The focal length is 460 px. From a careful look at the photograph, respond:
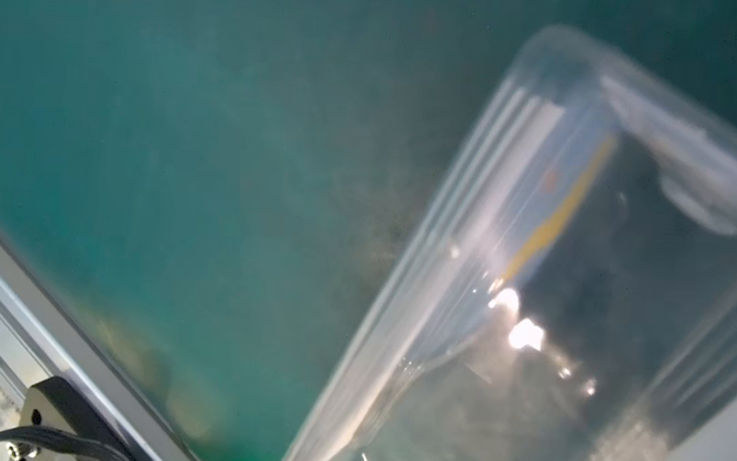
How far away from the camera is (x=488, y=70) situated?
0.354 feet

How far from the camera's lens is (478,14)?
0.352 feet

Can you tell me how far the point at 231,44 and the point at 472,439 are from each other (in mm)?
130

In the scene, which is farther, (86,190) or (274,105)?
(86,190)

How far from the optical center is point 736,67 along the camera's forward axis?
3.24 inches

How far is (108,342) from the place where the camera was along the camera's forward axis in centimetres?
20.9

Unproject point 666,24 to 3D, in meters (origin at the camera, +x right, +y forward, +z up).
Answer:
(0.061, 0.088, 0.039)

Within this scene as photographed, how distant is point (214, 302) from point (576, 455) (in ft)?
0.420

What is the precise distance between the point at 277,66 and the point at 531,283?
9.1cm

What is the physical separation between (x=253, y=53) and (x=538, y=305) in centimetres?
10.5

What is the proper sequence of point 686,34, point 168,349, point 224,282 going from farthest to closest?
point 168,349
point 224,282
point 686,34

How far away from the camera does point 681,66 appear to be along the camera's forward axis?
87 millimetres

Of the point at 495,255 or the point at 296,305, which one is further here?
the point at 296,305

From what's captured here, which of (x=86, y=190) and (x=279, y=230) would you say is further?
(x=86, y=190)

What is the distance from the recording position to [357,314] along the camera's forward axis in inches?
5.50

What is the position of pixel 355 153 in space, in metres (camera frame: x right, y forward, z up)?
(-0.002, 0.131, 0.020)

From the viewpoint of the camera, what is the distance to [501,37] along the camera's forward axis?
0.345 ft

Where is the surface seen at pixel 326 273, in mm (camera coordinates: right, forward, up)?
(-12, 143, -12)

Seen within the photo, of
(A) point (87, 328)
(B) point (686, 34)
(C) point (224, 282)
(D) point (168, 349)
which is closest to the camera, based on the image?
(B) point (686, 34)

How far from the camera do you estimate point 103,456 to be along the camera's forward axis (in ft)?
0.660

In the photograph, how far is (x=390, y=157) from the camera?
125 millimetres

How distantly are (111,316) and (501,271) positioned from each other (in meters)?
0.166
